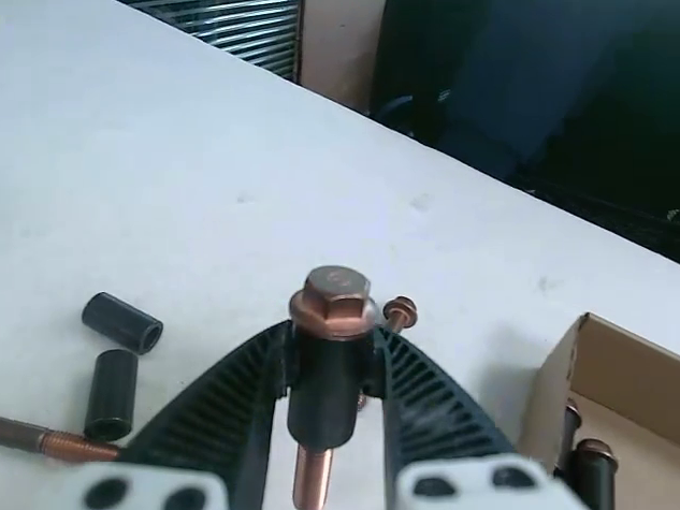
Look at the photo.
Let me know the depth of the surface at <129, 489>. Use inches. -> 2.9 inches
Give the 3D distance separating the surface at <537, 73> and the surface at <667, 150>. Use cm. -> 19.7 centimeters
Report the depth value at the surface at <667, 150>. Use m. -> 0.493 meters
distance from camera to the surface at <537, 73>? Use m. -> 0.406 meters
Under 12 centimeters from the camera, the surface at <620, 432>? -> No
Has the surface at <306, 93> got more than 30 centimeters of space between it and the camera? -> Yes
